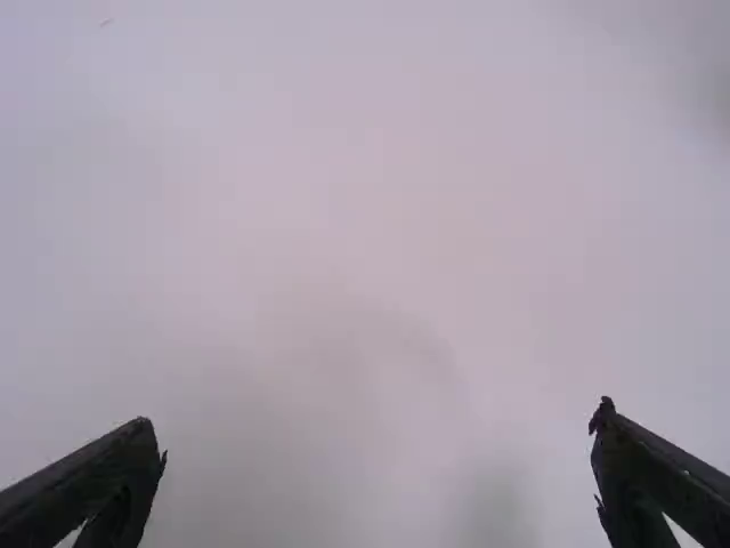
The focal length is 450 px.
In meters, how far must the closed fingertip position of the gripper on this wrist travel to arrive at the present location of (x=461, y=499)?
0.04

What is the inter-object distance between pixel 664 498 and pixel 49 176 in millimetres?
191

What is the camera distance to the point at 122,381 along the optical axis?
0.12 metres

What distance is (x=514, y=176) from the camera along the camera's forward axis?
0.18m

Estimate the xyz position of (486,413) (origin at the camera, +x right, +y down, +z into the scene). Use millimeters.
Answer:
(32, 39, 129)

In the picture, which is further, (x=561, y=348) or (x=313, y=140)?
(x=313, y=140)

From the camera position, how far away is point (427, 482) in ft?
0.39

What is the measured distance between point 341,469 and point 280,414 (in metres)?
0.02

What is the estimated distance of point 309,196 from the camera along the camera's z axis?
0.16 m

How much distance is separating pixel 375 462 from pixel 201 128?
0.14m

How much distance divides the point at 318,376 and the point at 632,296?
0.11 m

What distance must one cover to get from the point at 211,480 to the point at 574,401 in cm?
10.5

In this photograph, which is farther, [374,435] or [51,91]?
[51,91]

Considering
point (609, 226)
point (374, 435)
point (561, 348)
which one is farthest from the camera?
point (609, 226)

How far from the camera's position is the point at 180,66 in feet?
0.61

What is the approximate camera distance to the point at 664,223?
17.5 centimetres

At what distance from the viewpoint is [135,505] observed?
85mm

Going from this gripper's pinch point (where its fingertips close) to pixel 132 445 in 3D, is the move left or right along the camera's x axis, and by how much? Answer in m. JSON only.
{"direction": "left", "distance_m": 0.047}

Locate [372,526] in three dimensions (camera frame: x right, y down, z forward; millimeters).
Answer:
(-1, 62, 111)

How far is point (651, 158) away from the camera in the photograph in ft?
0.64

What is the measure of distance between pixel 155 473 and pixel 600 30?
28.6cm

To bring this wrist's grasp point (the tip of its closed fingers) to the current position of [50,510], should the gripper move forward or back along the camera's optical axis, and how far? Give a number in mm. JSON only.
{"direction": "back", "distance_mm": 31}

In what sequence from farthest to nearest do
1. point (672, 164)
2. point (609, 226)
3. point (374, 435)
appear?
point (672, 164) → point (609, 226) → point (374, 435)

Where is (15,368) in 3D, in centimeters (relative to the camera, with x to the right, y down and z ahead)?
(-9.7, 2.4, 11.9)

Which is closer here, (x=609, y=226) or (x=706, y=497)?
(x=706, y=497)

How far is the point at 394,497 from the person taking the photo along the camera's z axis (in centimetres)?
11.5

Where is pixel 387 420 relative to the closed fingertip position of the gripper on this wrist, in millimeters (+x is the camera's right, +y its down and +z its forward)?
(3, 5, 30)
